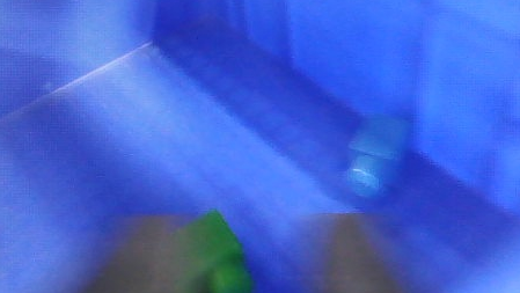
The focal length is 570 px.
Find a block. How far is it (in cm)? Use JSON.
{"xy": [375, 151], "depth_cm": 38.8}
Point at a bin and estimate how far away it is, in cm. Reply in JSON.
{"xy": [370, 11], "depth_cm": 38.8}
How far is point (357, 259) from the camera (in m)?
0.094
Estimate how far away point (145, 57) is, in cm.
53.5
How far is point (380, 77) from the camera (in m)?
0.414
